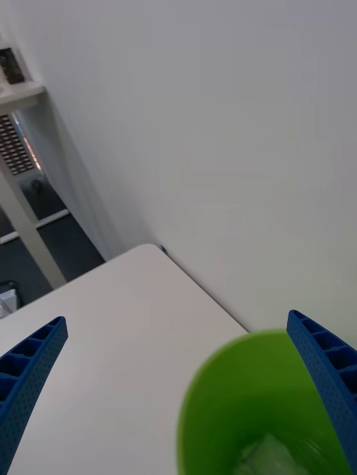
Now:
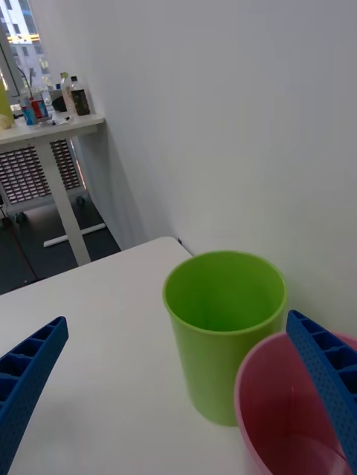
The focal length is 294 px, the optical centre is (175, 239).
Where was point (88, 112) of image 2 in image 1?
[22, 79]
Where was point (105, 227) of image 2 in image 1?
[69, 214]
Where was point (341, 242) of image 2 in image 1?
out of view
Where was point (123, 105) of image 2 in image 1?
[65, 65]
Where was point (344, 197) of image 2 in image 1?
out of view
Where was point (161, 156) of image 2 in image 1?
[126, 138]
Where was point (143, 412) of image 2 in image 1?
out of view
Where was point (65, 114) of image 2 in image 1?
out of view
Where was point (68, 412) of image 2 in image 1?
out of view
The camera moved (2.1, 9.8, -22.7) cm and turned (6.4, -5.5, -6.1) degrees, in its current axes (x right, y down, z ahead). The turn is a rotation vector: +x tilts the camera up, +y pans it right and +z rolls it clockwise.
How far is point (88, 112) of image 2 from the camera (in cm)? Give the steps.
In image 1: (22, 79)
Lens distortion: too large to triangulate
Depth ≈ 151.6 cm
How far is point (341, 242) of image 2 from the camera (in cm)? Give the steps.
In image 1: out of view, so can't triangulate
Depth ≈ 37.7 cm
